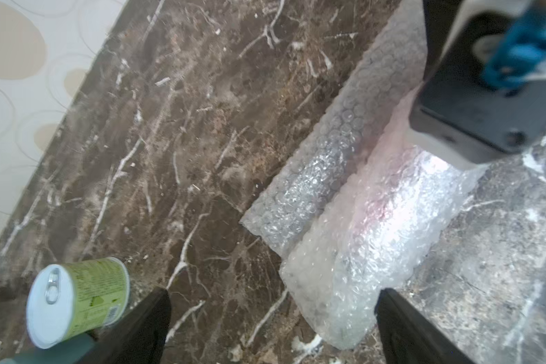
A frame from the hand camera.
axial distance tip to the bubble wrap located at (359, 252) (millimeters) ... 46
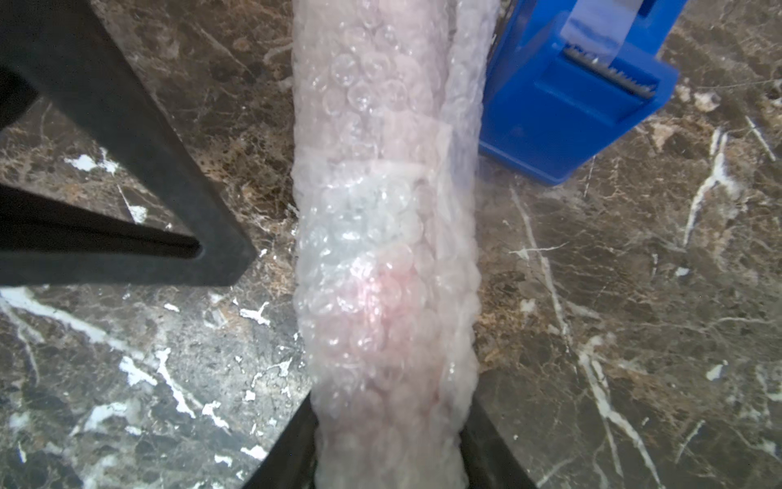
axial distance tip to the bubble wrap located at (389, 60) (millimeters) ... 42
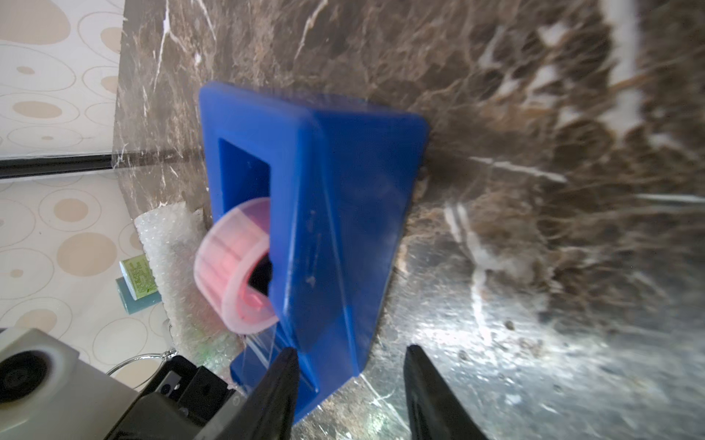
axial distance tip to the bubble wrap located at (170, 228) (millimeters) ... 169
